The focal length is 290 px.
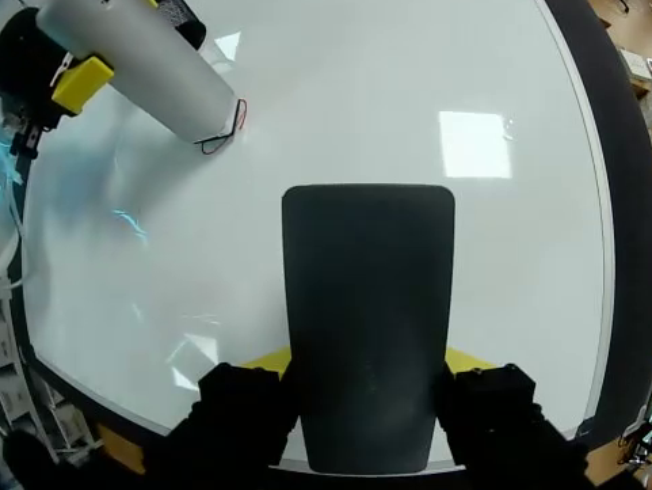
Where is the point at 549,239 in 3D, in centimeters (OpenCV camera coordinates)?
(17.5, -0.4, 17.4)

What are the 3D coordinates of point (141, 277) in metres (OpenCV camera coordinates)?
(-0.182, 0.032, 0.237)

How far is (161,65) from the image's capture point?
0.415 feet

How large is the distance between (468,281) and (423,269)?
0.133 metres

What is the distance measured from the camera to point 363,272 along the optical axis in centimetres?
7.9

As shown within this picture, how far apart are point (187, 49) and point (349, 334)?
194 millimetres

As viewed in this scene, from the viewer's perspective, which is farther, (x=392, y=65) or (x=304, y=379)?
(x=392, y=65)

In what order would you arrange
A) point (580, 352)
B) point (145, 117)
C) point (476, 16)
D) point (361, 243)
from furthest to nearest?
1. point (145, 117)
2. point (476, 16)
3. point (580, 352)
4. point (361, 243)

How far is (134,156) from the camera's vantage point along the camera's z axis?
0.247 m

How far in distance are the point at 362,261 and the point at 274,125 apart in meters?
0.180

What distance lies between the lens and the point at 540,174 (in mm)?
177

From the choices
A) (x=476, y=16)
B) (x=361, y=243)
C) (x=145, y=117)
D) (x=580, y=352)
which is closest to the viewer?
(x=361, y=243)

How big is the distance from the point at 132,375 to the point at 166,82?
0.945 ft

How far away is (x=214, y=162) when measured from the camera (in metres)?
0.226

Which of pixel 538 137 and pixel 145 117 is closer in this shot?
pixel 538 137

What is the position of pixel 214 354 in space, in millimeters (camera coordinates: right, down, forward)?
(-97, 93, 220)

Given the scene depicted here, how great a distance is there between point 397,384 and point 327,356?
2.5 cm

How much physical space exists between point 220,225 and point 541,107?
0.297 m

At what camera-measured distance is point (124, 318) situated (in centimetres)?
24.2

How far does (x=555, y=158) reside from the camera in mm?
174

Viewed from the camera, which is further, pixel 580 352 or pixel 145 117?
pixel 145 117

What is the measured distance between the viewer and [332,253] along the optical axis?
8.0 centimetres

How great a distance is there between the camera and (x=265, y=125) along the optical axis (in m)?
0.219
